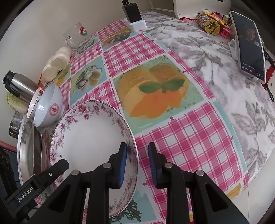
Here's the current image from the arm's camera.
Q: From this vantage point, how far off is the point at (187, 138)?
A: 11.6 cm
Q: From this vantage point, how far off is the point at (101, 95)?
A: 18.5 cm
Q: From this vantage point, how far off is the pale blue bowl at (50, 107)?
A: 15.7 cm
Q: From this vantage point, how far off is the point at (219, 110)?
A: 11.2 cm
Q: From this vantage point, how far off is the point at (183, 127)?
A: 12.3 cm
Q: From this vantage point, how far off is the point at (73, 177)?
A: 5.9 cm
